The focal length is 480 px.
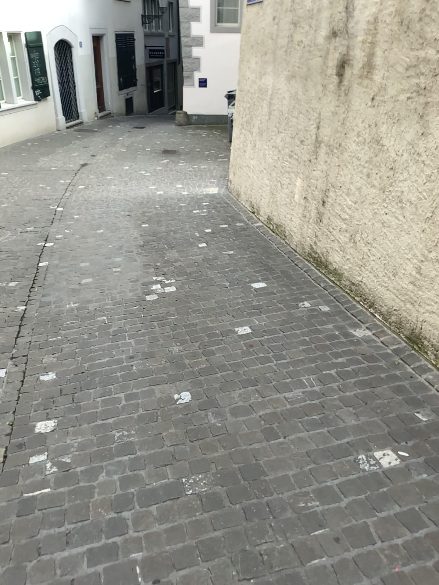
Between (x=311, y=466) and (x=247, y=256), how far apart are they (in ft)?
9.35

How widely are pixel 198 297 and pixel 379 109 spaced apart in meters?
1.86

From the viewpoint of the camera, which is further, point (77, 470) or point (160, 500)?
point (77, 470)

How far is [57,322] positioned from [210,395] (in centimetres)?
156

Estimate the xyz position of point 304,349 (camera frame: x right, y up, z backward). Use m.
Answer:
(0.53, -0.40, -3.02)

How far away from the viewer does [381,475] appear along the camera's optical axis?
6.53 feet

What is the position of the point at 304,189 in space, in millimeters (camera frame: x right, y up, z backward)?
(786, 887, -4457)

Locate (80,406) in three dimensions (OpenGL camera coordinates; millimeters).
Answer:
(-729, -635, -2551)

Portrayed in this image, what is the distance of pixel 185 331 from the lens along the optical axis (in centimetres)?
332

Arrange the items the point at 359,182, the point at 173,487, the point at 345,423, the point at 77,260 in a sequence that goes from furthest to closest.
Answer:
the point at 77,260 > the point at 359,182 > the point at 345,423 > the point at 173,487

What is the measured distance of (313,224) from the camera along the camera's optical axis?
4301 mm

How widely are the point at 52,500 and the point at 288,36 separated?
14.6 ft

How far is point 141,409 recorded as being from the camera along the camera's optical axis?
2.51 metres

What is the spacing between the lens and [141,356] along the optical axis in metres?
3.03

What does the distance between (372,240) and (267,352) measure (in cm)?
108

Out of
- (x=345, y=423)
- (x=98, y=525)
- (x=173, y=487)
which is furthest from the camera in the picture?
(x=345, y=423)

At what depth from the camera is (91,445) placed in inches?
88.7

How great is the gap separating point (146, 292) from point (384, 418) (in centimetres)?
225

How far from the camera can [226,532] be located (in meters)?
1.76

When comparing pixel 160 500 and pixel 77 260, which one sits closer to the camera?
pixel 160 500

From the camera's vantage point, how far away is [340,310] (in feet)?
11.5

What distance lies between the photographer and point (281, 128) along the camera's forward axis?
4.95 meters

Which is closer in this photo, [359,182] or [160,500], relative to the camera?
[160,500]
